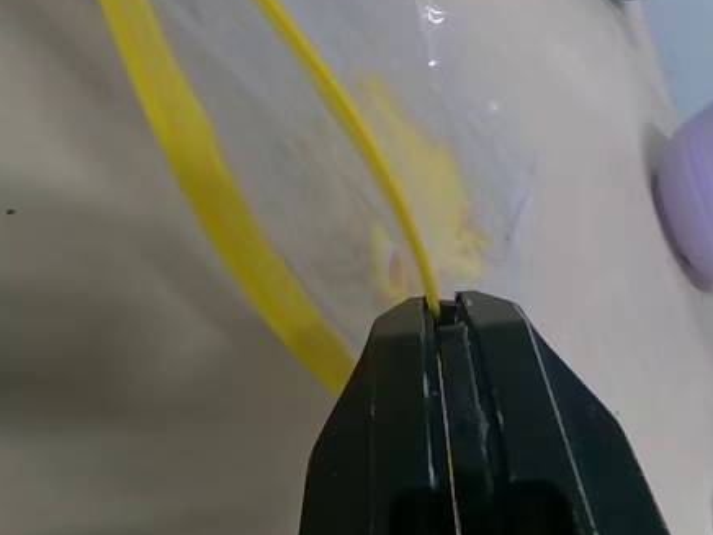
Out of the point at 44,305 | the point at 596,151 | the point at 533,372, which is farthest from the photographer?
the point at 596,151

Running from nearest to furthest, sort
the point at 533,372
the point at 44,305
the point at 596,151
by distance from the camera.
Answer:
the point at 533,372 → the point at 44,305 → the point at 596,151

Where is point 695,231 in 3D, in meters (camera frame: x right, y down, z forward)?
(0.206, -0.022, 0.379)

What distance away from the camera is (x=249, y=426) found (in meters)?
0.114

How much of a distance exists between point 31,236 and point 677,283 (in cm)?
38.9

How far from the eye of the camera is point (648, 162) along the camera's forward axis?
1.367 feet

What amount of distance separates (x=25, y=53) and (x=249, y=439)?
7.3 cm

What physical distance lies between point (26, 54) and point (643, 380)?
27.8 centimetres

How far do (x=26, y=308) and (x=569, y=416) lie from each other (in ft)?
0.246

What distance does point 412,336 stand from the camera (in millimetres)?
79

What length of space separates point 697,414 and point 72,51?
360 millimetres

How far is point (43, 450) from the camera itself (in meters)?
0.090

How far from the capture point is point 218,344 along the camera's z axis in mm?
114

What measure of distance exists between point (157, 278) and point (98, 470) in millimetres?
32

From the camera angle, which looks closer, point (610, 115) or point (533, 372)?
point (533, 372)

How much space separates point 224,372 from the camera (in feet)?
0.372

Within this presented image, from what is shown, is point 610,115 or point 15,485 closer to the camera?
point 15,485

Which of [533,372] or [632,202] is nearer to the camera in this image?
[533,372]

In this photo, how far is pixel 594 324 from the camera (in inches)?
10.30

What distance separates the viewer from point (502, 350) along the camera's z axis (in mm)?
73

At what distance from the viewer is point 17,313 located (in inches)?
3.61

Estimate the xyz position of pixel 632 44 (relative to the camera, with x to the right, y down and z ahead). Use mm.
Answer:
(223, -180, 506)

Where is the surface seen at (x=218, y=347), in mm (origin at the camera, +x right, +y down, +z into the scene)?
(-24, 14, 114)
